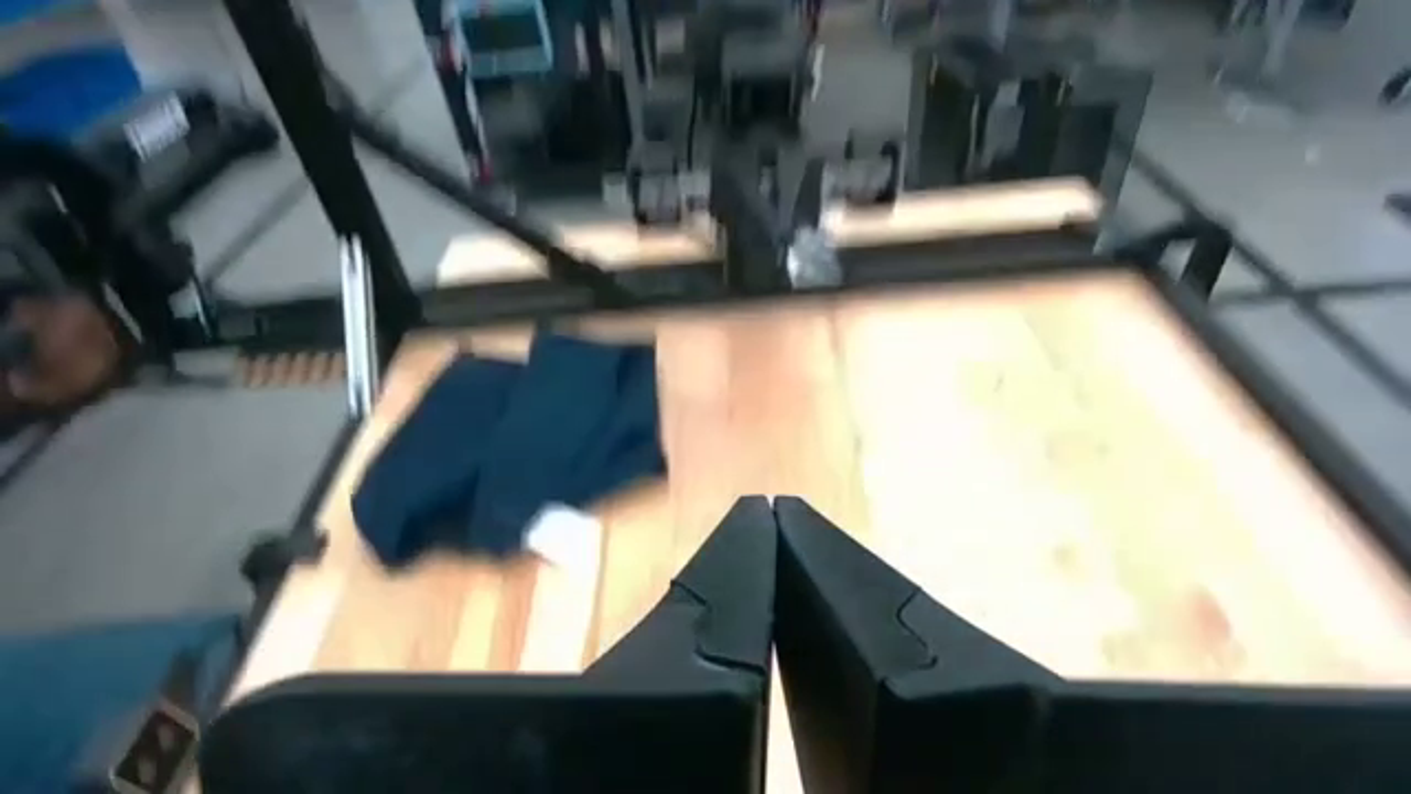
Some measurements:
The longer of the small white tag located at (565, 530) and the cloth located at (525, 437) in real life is the cloth.
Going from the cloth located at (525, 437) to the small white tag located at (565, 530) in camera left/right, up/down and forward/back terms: 3.5 cm right, 6.4 cm down and 2.7 cm back.
